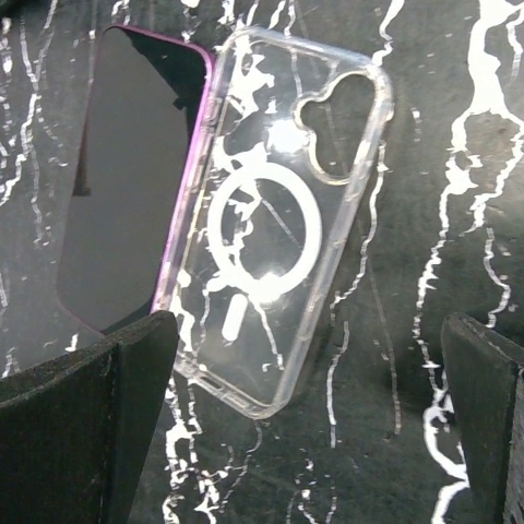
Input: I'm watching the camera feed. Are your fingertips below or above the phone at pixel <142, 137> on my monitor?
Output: The fingertips appear below the phone at pixel <142, 137> in the frame.
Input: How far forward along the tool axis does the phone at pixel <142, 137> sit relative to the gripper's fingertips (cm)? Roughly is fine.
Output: Around 11 centimeters forward.
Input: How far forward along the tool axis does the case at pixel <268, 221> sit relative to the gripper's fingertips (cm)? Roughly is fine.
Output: Around 6 centimeters forward.
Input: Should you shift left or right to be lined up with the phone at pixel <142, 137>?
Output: It's left for the phone at pixel <142, 137>.
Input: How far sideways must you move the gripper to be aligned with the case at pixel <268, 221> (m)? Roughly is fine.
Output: 0.02 meters to the left, approximately.
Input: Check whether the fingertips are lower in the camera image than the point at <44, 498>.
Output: No.
